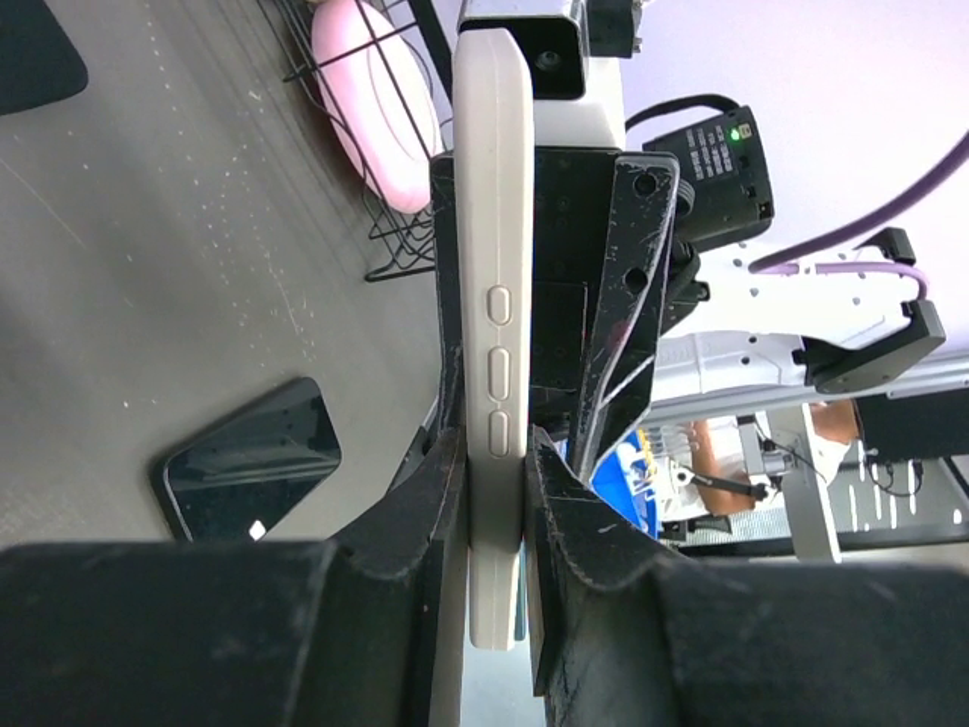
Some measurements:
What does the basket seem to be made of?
Black metal wire

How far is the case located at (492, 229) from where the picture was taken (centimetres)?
10.2

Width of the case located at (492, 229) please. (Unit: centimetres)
1.2

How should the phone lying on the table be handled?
Gently, by its edges, without pressing the screen

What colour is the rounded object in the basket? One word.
Pink

